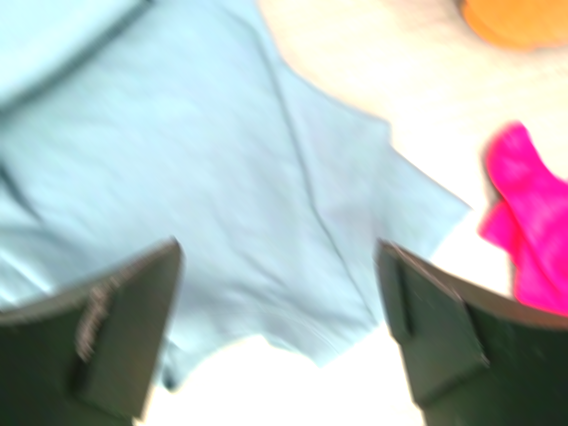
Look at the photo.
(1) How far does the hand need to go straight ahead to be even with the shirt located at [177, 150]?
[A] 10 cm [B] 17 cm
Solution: [B] 17 cm
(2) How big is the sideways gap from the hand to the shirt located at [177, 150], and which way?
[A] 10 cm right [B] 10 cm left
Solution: [B] 10 cm left
